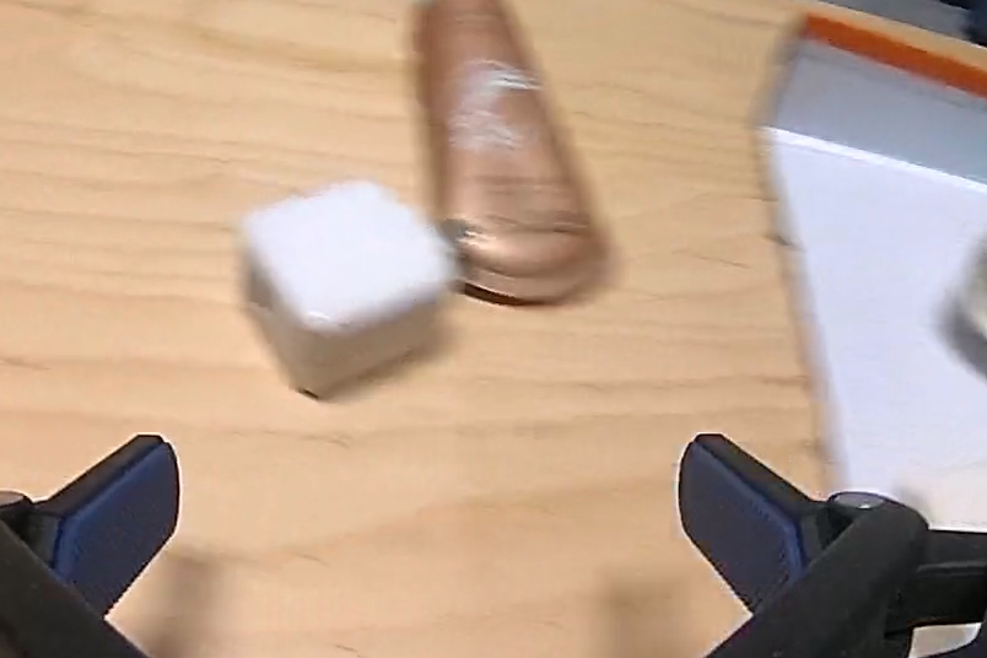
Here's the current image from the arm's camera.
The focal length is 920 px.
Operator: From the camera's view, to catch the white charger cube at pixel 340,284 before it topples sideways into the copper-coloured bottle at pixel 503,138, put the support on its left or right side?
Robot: Right.
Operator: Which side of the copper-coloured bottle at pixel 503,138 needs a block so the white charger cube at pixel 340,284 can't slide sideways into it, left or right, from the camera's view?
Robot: Left.
